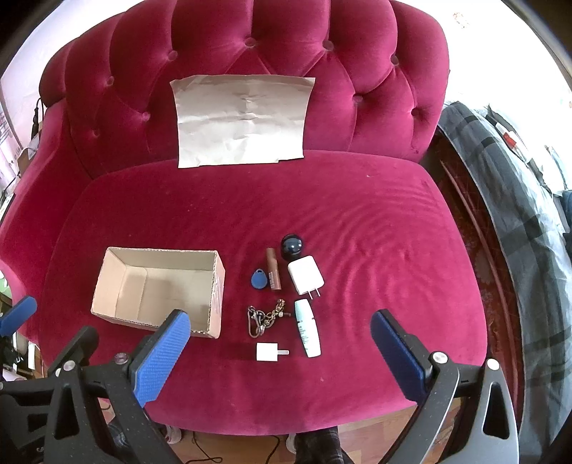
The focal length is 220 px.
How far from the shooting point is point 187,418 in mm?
244

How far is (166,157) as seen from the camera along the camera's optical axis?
0.515 m

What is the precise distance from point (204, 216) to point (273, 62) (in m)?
0.378

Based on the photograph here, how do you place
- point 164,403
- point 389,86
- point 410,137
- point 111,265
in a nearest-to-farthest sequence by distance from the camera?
point 164,403 < point 111,265 < point 389,86 < point 410,137

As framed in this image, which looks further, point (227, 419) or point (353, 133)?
point (353, 133)

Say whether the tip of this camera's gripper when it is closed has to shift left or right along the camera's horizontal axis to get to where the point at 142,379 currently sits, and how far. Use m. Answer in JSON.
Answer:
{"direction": "left", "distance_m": 0.053}

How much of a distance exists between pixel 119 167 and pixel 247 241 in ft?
1.643

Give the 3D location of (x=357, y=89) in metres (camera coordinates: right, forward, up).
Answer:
(0.185, 0.417, 0.389)

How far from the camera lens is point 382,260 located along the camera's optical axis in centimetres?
38.9

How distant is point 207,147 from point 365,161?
403 millimetres

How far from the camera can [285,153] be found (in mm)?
502

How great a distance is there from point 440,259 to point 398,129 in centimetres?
36.8

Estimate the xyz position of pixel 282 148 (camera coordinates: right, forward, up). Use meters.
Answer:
(0.000, 0.501, 0.242)

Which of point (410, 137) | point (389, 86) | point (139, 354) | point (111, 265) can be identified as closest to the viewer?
point (139, 354)

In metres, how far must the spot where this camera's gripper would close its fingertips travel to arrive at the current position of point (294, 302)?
0.226

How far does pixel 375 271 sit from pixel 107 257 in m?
0.482

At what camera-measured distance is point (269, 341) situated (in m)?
0.317

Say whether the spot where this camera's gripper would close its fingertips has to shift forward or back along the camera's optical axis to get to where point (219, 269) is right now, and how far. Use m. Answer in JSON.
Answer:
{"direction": "forward", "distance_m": 0.186}

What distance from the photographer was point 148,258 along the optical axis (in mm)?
320

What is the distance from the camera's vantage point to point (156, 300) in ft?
1.078

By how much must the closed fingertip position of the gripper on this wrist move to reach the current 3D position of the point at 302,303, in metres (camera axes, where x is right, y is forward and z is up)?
(0.029, 0.197, -0.049)

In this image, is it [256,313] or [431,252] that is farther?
[431,252]

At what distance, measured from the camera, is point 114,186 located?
0.460 metres

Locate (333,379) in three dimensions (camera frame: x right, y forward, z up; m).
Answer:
(0.079, 0.291, -0.206)

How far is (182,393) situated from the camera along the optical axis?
0.264 meters

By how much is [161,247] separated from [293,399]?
356 millimetres

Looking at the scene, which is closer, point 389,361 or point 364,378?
point 389,361
